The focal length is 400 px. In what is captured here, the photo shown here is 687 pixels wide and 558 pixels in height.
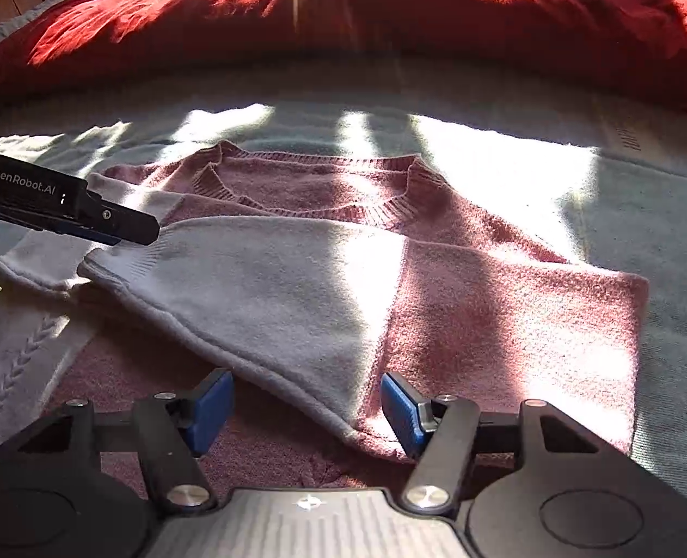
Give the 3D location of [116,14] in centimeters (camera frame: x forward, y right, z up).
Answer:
(59.5, -44.4, 54.2)

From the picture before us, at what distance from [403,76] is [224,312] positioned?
37.0cm

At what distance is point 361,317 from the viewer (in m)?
0.206

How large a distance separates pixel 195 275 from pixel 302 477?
138 mm

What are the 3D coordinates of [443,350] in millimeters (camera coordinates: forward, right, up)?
(197, 51, -36)

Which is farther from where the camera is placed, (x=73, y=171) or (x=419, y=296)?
(x=73, y=171)

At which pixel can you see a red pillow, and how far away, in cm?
(376, 14), 43.5 cm

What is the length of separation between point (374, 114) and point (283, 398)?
11.93 inches

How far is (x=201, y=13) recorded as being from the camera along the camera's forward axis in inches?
19.74

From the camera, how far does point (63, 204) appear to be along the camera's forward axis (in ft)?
0.518

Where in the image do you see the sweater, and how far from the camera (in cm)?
[485,303], 21.8 cm

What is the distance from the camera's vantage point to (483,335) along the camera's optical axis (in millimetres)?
205

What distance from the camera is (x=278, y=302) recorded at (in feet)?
0.712

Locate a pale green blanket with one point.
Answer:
[675,237]

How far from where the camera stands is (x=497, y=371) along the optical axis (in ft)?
0.631

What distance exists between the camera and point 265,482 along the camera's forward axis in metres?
0.168

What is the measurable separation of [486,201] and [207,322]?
0.706 ft

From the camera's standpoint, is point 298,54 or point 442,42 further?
point 298,54

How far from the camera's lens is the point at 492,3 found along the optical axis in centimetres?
38.5

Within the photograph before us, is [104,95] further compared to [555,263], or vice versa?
[104,95]
